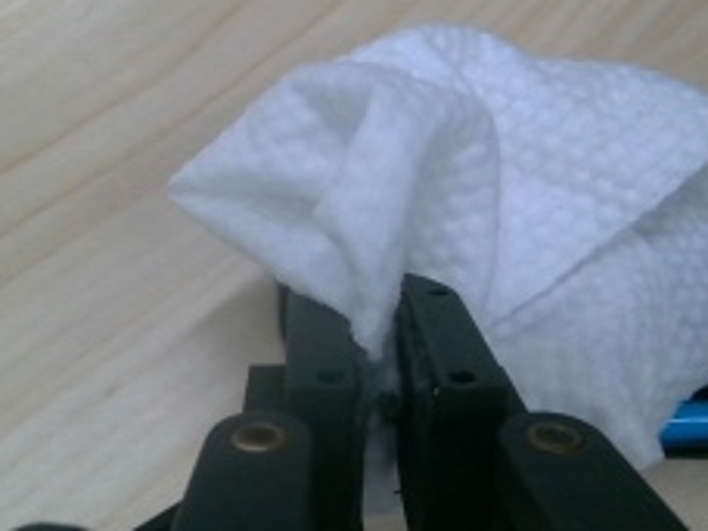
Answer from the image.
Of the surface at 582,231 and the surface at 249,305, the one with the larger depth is the surface at 249,305.
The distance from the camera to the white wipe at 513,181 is 10.5 centimetres.
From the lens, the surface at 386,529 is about 14.0 centimetres away.
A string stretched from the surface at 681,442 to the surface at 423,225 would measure 7.7 centimetres.
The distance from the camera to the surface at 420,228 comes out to 9.8 centimetres.
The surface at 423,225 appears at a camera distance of 9.8 centimetres.
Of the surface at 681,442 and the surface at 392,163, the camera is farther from the surface at 681,442.
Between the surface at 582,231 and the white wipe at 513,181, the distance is 1.3 centimetres.
